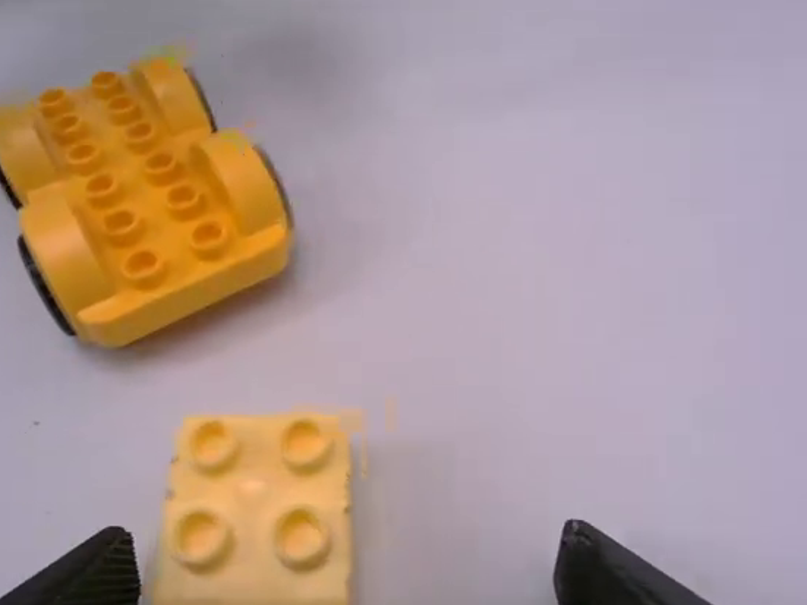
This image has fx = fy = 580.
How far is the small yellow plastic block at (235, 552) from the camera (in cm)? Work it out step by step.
Real size ≈ 3.1 cm
Edge pixels: (157, 552), (350, 552)
Size in the image = 350 - 157 = 193 px
Distance from the camera = focal length * real size / size in the image = 580 * 3.1 / 193 = 9.3 cm
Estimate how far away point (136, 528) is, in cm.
11.7
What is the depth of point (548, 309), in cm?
14.5
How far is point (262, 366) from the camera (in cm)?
13.9
